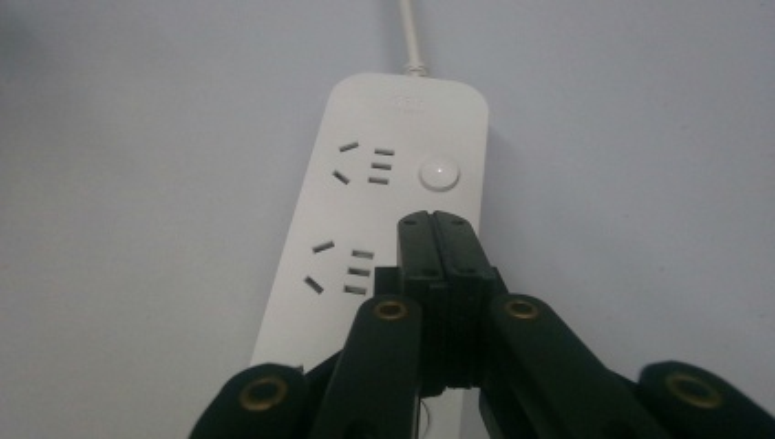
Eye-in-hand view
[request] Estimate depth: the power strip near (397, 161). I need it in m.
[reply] Roughly 0.151 m.
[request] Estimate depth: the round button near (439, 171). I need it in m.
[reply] Roughly 0.147 m.
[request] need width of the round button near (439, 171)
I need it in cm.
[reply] Roughly 1.3 cm.
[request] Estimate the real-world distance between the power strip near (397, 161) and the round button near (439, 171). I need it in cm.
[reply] Roughly 1.6 cm.
